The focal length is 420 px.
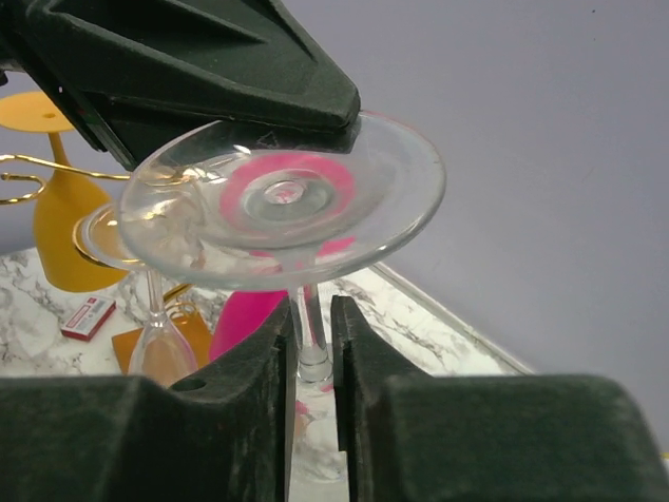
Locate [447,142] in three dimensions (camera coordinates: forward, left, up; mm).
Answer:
(657, -180, 171)

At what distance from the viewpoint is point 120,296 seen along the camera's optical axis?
0.63 meters

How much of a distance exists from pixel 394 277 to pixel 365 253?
73.0cm

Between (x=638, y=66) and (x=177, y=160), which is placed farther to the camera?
(x=638, y=66)

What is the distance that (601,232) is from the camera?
55.7cm

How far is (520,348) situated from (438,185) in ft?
2.29

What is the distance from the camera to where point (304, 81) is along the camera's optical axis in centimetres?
10.6

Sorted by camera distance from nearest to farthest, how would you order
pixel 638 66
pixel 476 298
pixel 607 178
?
pixel 638 66, pixel 607 178, pixel 476 298

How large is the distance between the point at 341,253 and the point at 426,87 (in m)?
0.63

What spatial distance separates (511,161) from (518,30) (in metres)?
0.17

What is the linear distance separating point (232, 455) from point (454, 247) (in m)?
0.70

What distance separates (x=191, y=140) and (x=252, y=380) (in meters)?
0.07

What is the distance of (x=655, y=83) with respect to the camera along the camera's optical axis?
1.528 ft

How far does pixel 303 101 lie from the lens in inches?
4.03

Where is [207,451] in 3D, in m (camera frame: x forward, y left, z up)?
(0.047, 0.015, -0.023)

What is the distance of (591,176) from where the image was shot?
1.777ft

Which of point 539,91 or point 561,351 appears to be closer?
point 539,91

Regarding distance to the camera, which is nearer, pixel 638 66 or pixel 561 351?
pixel 638 66

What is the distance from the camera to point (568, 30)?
1.640ft

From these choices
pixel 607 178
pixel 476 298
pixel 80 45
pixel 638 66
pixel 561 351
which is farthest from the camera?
pixel 476 298

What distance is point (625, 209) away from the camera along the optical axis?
529mm

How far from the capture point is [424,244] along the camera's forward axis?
758 mm

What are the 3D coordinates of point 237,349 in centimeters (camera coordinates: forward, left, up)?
(9.5, 2.2, -2.2)
